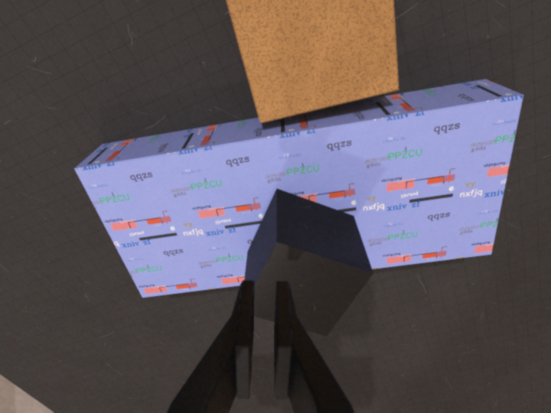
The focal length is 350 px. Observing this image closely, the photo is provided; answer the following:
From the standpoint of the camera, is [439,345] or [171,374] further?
[171,374]

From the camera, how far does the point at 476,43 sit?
0.187m

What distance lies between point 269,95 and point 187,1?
0.066 meters

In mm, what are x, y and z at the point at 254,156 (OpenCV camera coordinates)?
(-11, -26, 182)

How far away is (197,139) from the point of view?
0.634 ft

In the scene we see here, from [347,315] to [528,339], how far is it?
17.2 cm

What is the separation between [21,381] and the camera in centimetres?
35.6

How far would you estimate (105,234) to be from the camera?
25.6 cm

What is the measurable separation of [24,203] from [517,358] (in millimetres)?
444

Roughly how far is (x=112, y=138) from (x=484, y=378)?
0.405 meters

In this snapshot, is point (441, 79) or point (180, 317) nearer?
point (441, 79)

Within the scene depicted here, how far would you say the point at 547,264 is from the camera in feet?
0.885

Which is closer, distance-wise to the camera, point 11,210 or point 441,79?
point 441,79

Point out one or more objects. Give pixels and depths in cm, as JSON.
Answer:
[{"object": "block", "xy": [307, 261], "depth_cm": 15.7}, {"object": "box", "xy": [334, 157], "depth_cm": 18.3}]

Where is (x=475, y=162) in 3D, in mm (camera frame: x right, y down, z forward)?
(106, -23, 184)

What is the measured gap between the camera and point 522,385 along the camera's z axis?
356 millimetres

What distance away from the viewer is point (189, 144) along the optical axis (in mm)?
189

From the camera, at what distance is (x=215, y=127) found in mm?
207
